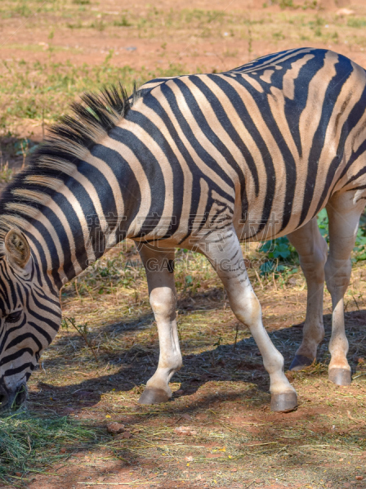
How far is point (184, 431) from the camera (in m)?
7.45
